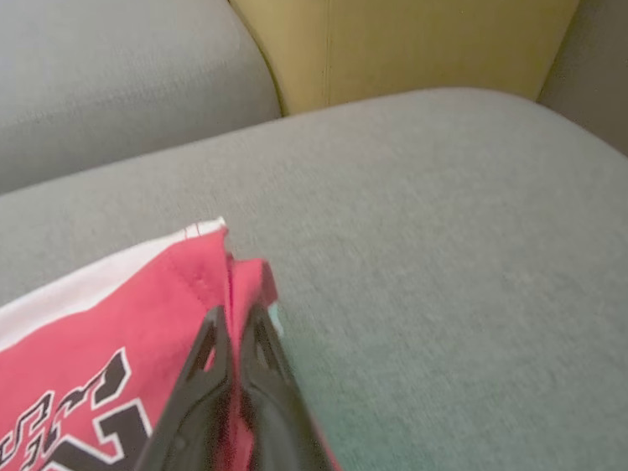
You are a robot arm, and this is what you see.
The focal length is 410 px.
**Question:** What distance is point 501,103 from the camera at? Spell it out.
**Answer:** thirty-six centimetres

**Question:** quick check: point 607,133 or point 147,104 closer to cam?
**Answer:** point 147,104

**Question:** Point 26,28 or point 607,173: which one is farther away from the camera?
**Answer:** point 26,28

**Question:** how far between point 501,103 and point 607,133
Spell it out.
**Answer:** twenty-four centimetres

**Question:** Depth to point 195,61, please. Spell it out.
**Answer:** forty-seven centimetres

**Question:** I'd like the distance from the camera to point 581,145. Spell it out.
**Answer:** thirty-two centimetres

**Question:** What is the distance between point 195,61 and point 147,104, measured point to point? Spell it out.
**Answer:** seven centimetres

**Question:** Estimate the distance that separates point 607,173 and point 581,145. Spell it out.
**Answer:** three centimetres

